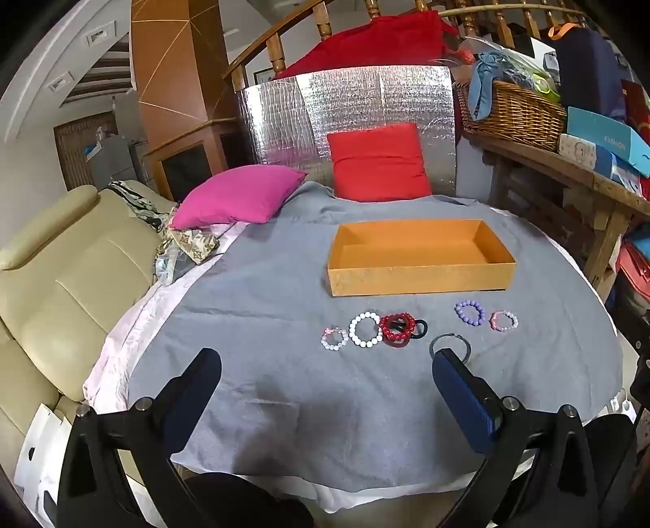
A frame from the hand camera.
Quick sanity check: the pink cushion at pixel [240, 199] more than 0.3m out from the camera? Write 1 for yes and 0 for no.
1
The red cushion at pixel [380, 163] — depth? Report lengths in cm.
94.9
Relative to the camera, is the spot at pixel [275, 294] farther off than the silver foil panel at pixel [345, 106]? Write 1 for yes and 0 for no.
0
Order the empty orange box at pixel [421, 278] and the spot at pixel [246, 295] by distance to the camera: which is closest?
empty orange box at pixel [421, 278]
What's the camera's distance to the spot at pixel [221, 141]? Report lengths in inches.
36.0
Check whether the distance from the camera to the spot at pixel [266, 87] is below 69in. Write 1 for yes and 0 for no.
1
